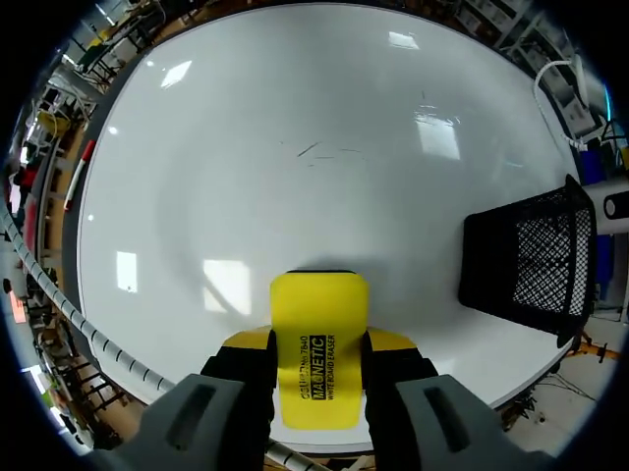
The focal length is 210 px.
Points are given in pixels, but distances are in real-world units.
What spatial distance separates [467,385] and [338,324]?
170 mm

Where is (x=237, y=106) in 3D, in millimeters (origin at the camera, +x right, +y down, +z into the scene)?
(-72, -117, 144)

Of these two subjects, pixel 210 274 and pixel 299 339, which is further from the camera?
pixel 210 274

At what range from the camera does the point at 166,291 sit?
0.134 m

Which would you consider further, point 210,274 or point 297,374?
point 210,274

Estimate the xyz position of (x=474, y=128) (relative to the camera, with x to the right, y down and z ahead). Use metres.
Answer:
(0.153, -0.111, 0.140)

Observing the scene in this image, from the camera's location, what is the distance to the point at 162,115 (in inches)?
5.77

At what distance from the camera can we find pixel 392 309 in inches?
5.15

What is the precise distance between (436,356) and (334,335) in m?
0.106

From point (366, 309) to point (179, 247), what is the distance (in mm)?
142

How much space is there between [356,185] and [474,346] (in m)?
0.172

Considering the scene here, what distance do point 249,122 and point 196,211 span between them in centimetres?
8.3

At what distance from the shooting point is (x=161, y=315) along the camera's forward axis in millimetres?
133

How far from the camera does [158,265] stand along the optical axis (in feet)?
0.445

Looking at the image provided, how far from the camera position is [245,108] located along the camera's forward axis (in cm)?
14.3

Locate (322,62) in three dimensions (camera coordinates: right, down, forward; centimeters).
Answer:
(0.3, -17.3, 14.6)

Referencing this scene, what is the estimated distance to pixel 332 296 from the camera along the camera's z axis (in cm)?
9.1

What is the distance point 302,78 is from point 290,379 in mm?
224

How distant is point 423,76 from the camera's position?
144 millimetres

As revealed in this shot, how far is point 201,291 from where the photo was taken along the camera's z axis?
5.26 inches

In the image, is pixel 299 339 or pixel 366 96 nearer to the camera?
pixel 299 339
